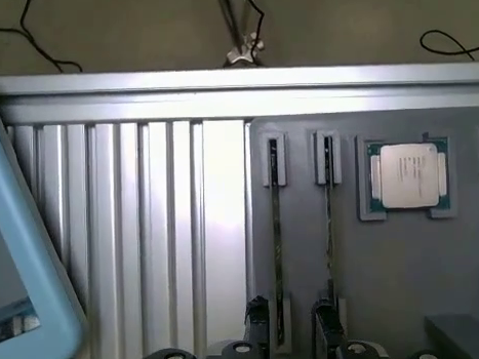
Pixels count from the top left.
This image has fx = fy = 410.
- the square silver processor chip located at (408, 172), width
- The real-world width of the square silver processor chip located at (408, 172) is close to 48 millimeters.
- Estimate depth: the square silver processor chip located at (408, 172).
- From the look of it, the square silver processor chip located at (408, 172) is 264 millimeters from the camera.
